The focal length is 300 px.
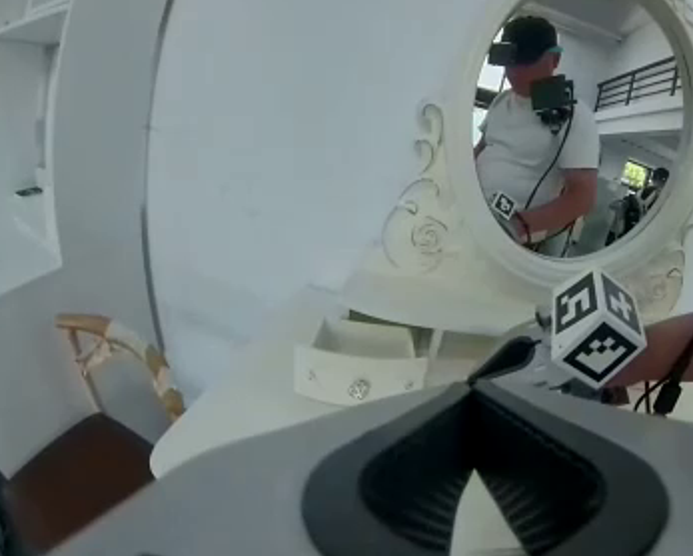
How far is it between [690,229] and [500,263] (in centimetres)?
45.9

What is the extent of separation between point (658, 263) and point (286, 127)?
2.792 feet

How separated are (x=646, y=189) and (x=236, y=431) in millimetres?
828

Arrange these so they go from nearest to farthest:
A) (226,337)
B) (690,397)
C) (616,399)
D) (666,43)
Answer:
(616,399) < (666,43) < (690,397) < (226,337)

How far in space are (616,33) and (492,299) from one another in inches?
24.31

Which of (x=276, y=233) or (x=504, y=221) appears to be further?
(x=276, y=233)

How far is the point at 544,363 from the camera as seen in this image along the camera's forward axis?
0.250m

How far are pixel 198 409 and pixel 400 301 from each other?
1.104 ft

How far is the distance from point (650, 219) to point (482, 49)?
0.494 meters

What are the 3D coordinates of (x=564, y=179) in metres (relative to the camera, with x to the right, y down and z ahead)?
(0.411, -0.192, 0.456)

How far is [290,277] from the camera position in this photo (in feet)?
2.442

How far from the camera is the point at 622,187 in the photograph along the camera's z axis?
1.364 ft

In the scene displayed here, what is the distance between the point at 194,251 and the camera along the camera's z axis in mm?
830

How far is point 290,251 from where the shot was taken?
0.714 m

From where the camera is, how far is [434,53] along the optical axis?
1.433ft

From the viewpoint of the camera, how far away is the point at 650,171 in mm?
379

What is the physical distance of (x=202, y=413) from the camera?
0.398 m

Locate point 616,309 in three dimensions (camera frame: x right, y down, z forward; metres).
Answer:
(0.212, 0.033, 0.179)

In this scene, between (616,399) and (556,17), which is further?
(556,17)

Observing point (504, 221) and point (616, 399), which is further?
point (504, 221)

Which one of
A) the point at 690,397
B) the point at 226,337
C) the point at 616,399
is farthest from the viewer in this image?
the point at 226,337

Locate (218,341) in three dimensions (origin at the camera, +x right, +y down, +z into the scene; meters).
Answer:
(-0.384, 0.187, 0.940)

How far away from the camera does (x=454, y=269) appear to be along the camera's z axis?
0.546 meters
